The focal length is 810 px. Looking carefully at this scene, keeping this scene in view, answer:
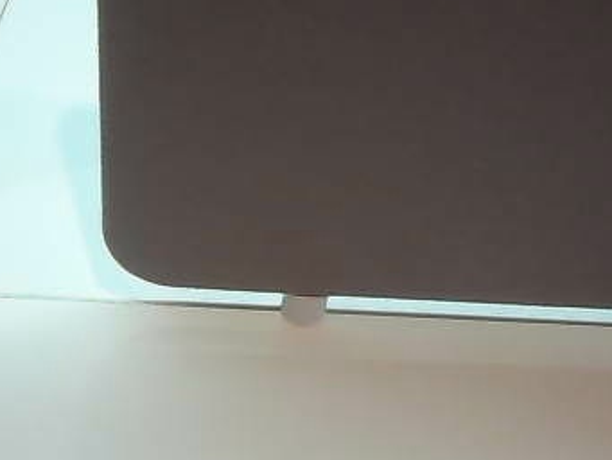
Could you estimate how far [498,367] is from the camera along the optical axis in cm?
42.0

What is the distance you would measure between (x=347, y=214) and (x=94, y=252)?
0.484ft

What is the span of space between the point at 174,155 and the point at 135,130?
0.02 m

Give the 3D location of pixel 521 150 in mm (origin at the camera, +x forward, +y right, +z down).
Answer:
(361, 96, -35)

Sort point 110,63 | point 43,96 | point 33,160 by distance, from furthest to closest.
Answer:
point 43,96 → point 33,160 → point 110,63

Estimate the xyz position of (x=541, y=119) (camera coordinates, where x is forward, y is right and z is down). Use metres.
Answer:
(0.352, 0.101, -0.047)

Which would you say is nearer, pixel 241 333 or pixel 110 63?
pixel 110 63

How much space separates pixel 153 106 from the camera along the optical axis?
332 mm

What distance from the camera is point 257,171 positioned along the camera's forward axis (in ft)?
1.17

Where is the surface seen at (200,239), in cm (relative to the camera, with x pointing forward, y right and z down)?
(37.8, -4.9, 0.5)

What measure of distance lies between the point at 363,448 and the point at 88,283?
165 millimetres

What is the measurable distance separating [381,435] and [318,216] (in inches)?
4.18

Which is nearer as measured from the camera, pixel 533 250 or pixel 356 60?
pixel 356 60

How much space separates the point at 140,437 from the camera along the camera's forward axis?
35.3cm

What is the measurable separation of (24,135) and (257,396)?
0.24 m

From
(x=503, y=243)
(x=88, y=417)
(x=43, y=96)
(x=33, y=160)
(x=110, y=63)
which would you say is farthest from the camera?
(x=43, y=96)

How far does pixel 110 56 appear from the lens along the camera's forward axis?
0.32 meters

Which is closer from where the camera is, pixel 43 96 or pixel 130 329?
pixel 130 329

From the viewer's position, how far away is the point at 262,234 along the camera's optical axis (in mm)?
380

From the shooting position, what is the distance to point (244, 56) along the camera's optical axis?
12.65 inches

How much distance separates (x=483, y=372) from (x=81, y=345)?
0.660 ft

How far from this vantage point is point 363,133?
0.35 metres

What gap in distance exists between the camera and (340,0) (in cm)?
31.1
